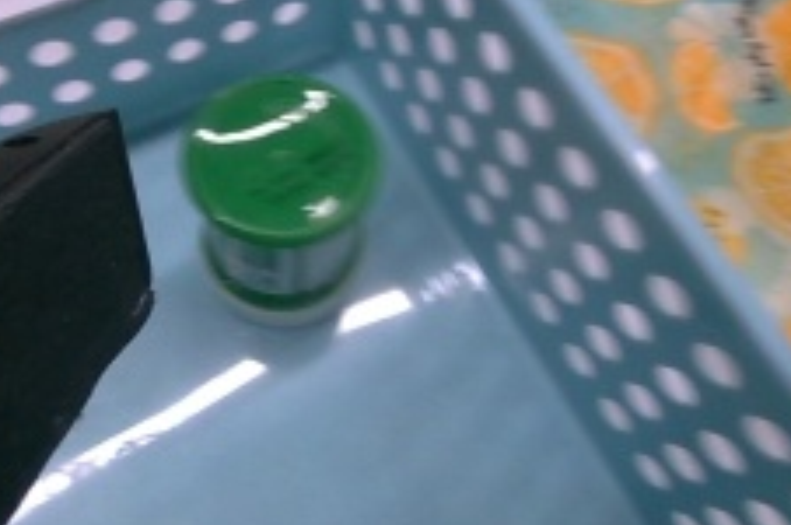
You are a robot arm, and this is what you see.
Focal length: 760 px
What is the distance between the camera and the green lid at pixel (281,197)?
15.1 cm.
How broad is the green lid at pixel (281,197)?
3.7 cm.
